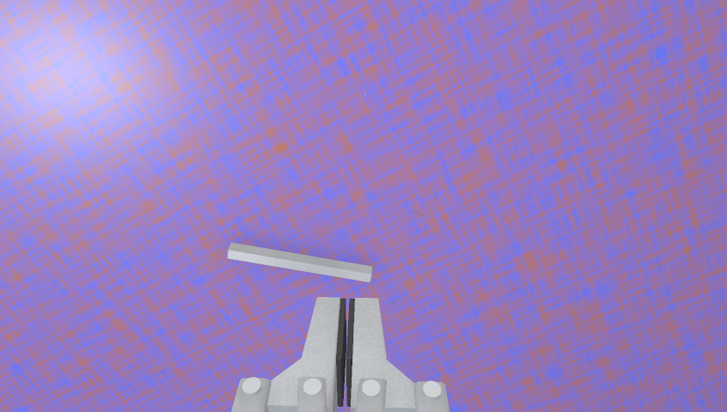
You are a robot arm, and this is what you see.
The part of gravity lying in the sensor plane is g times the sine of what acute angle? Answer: ~20 deg
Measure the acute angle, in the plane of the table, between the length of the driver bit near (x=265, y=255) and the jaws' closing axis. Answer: ~9 deg
